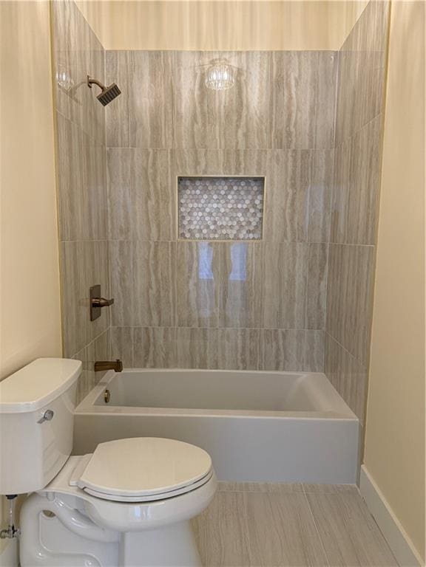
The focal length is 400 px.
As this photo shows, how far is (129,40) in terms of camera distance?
8.23 ft

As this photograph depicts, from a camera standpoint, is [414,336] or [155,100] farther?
[155,100]

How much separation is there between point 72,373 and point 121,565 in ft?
2.24

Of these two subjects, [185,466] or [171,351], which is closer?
[185,466]

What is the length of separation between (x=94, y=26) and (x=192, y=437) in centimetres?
251

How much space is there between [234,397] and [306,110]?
1.91 m

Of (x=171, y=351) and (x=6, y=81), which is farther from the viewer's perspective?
(x=171, y=351)

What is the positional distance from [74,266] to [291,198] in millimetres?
1396

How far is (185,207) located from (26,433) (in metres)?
1.73

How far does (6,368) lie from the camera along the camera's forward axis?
1452mm

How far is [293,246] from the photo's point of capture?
8.50ft

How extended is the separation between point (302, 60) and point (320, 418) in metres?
2.12

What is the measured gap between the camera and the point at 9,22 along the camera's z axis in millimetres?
1446

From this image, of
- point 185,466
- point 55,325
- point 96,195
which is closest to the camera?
point 185,466

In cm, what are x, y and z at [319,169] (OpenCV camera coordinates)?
(68, -73, 253)

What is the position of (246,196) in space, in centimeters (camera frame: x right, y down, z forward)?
(22, -58, 262)

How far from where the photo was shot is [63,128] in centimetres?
190

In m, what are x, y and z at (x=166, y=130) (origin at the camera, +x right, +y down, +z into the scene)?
(-0.30, -0.97, 2.51)

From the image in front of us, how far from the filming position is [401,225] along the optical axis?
1.58 metres

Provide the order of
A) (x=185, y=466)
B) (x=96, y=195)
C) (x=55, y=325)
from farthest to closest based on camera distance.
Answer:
(x=96, y=195) → (x=55, y=325) → (x=185, y=466)

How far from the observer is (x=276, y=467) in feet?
6.72

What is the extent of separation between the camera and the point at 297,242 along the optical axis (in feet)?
8.49

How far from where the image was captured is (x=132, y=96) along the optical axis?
98.2 inches
